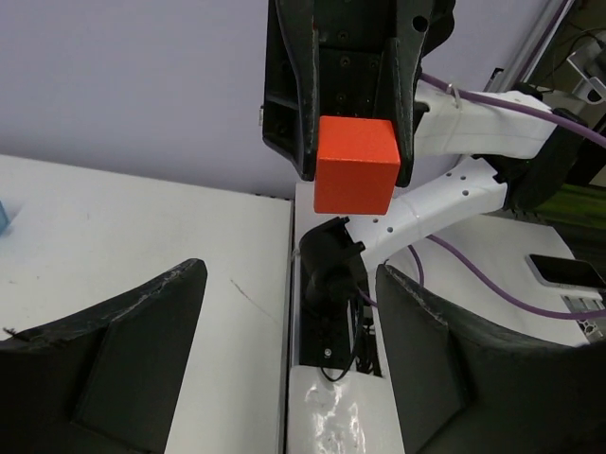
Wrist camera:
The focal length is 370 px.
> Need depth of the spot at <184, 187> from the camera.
approximately 0.701 metres
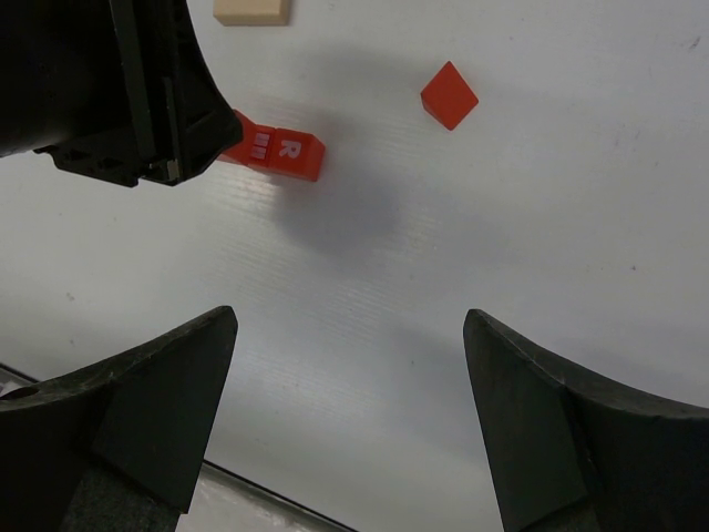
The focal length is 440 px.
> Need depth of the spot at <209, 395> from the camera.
approximately 0.126 metres
